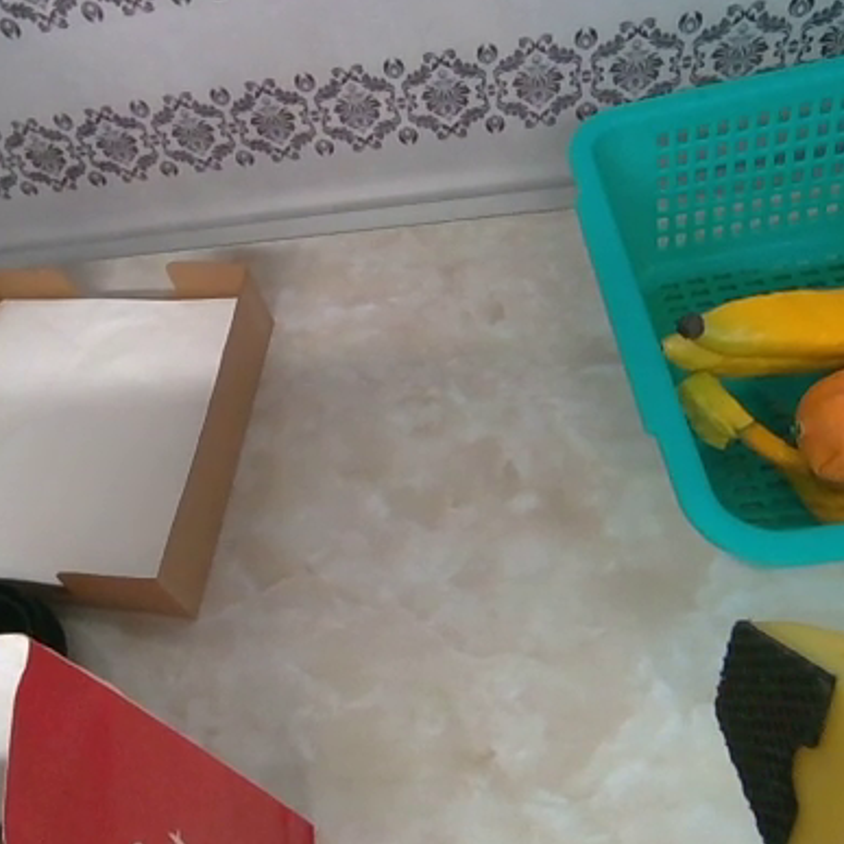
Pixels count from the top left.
what sideways move puts the gripper in line with the cardboard holder at (x=169, y=594)?
A: left 0.068 m B: right 0.068 m
A

What's the range from the camera to the cardboard holder at (x=169, y=594)?
A: 0.172 m B: 0.438 m C: 0.107 m D: 0.274 m
B

